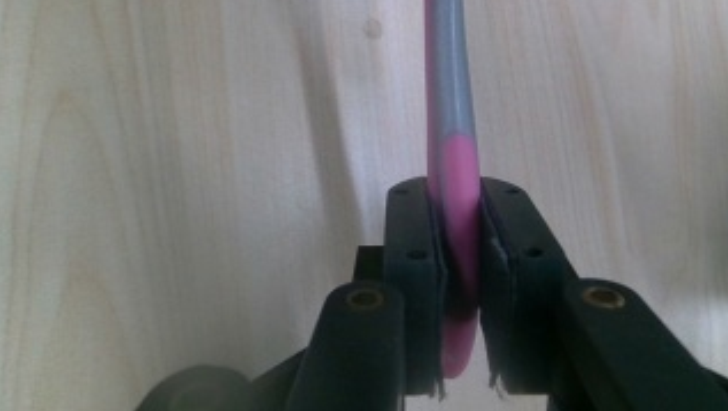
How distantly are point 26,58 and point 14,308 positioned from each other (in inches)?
2.36

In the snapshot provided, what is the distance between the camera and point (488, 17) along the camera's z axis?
15.6 centimetres

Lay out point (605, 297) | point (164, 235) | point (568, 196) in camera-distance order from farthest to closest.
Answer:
point (568, 196)
point (164, 235)
point (605, 297)

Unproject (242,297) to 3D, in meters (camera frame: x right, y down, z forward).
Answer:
(-0.031, 0.024, 0.133)

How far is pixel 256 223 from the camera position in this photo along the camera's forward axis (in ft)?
0.445

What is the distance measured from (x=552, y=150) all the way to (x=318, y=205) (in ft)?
0.256

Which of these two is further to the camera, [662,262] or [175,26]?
[662,262]

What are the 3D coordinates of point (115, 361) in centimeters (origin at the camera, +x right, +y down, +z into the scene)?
(-5.9, 3.7, 12.6)

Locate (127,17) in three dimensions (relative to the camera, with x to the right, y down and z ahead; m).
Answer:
(-0.061, -0.049, 0.133)

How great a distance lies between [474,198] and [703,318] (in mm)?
138

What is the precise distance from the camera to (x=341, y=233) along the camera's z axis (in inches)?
5.52

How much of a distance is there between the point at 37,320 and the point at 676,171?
0.196 meters

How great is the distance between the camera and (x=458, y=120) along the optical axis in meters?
0.078

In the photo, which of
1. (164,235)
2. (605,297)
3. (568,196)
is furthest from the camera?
(568,196)

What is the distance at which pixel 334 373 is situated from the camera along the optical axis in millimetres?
56

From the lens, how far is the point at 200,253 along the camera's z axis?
132mm

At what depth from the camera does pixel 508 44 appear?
15.7 cm

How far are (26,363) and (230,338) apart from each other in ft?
0.146

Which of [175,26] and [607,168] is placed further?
[607,168]

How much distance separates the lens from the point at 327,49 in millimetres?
144

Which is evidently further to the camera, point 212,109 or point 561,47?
point 561,47

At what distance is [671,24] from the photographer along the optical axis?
174 millimetres

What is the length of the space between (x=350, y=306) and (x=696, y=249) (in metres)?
0.155
